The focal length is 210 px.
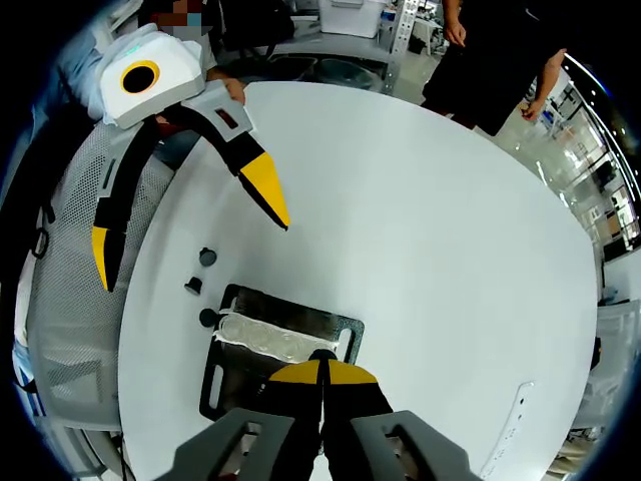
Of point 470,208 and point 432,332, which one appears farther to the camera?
point 470,208

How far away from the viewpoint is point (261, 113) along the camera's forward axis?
0.274 metres

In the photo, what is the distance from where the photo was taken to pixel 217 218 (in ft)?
0.714

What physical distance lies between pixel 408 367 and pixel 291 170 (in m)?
0.255

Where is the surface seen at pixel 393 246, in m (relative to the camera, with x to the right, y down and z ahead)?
(0.074, -0.009, 0.216)

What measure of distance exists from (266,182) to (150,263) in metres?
0.203

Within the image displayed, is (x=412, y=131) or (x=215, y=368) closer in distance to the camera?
(x=215, y=368)

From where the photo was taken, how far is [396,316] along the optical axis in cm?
19.5

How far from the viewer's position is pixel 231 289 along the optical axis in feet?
0.627

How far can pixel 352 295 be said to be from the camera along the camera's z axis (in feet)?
0.657

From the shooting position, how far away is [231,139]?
11.3cm

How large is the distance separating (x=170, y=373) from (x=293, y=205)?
242 millimetres

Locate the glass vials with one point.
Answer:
[262, 336]

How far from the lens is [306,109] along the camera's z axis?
0.278 m

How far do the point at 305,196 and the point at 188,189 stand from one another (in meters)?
0.159

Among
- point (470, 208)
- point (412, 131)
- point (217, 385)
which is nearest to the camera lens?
point (217, 385)

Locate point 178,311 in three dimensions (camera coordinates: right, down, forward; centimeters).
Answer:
(-15.8, 6.2, 18.6)

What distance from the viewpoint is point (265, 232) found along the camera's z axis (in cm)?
21.5
